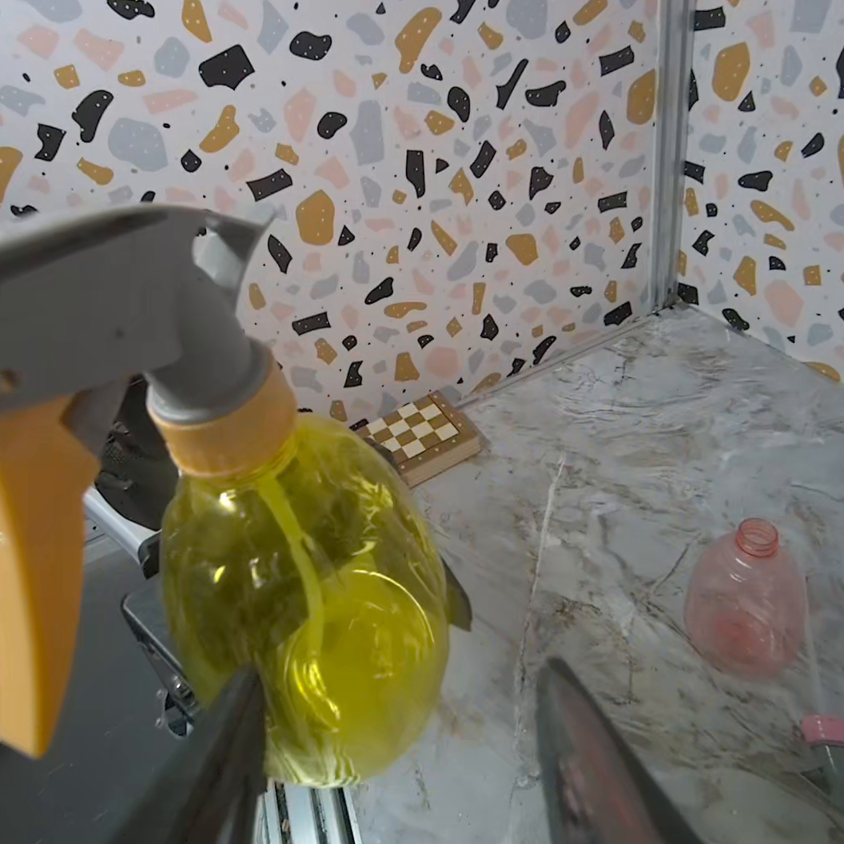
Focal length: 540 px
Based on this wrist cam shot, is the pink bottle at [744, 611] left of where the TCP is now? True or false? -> false
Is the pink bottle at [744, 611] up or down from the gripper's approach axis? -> down
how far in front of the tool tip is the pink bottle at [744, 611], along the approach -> about 24.8 centimetres
